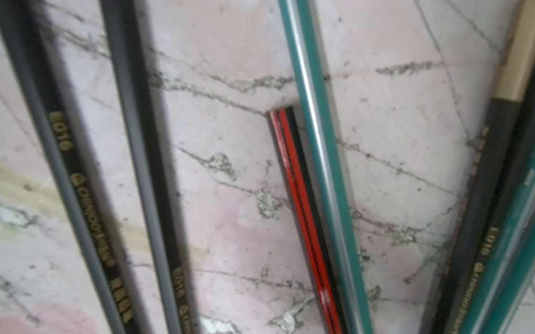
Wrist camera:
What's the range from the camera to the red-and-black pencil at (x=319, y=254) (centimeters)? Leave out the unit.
9.4
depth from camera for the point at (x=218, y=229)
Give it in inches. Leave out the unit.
4.0
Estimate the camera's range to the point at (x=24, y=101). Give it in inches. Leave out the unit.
3.8
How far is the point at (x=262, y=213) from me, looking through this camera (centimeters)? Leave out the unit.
9.8
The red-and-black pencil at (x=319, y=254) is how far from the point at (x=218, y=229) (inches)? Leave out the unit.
1.2
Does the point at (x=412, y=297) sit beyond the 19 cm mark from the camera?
No
